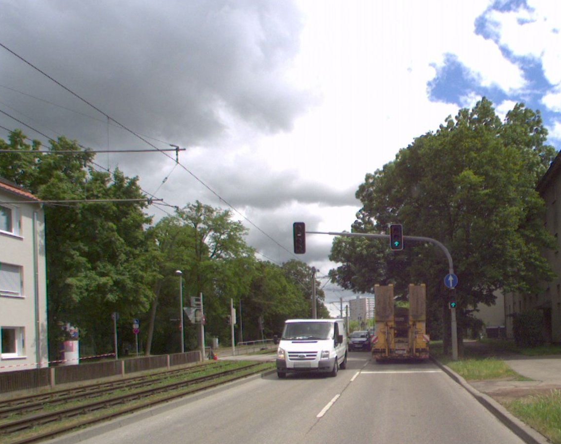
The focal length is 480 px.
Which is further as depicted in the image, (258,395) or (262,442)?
(258,395)

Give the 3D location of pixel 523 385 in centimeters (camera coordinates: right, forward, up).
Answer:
(594, 1031, -383)

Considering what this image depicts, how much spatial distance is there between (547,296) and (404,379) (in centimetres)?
1792

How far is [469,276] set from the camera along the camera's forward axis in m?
21.9

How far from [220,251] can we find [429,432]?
48793mm

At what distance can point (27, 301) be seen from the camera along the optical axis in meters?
24.5

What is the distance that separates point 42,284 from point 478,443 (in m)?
24.1

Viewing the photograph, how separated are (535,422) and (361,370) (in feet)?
39.0

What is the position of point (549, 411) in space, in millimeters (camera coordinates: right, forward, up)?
(3748, 5723, -2536)

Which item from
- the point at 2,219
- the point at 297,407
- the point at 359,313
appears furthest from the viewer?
the point at 359,313

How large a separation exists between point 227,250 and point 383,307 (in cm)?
3071

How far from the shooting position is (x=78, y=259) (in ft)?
84.3

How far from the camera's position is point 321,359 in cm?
1505

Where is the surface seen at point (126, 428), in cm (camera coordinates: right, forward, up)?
(-245, 799, -330)

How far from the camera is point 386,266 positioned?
87.9 ft

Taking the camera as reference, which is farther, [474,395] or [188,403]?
[188,403]

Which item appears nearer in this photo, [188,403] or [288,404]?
[288,404]

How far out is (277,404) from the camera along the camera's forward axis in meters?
9.68

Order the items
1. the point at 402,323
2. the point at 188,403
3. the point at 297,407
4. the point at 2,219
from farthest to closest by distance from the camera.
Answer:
1. the point at 402,323
2. the point at 2,219
3. the point at 188,403
4. the point at 297,407

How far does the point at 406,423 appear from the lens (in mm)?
7104

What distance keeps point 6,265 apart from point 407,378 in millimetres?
18575

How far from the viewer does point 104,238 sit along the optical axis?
90.8 feet

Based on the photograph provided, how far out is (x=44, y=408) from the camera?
12206mm
